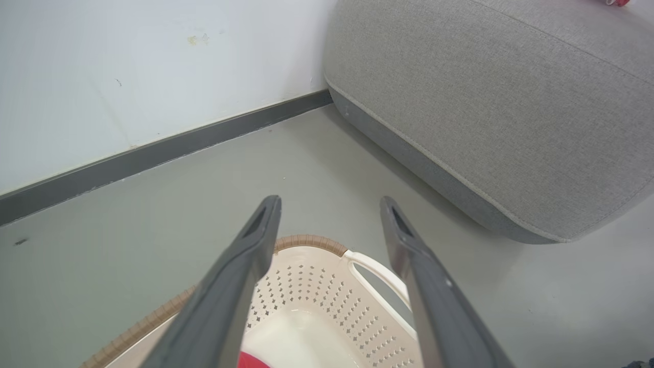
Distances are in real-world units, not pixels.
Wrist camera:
[INFO] direct distance the spot at pixel (387, 131)–the spot at pixel (164, 101): 39.4 centimetres
[INFO] measured distance the spot at pixel (584, 36) to the spot at pixel (348, 256): 36.1 centimetres
[INFO] can see the pale wall: yes
